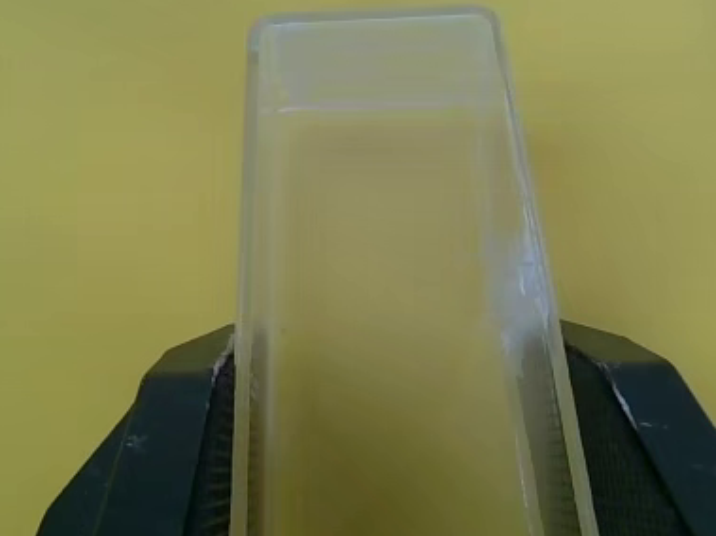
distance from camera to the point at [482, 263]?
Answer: 108 millimetres.
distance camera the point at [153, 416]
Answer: 71 millimetres.
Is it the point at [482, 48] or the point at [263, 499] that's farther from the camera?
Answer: The point at [482, 48].
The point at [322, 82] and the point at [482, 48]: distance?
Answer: 25 millimetres.
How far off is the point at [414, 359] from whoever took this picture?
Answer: 101 millimetres.
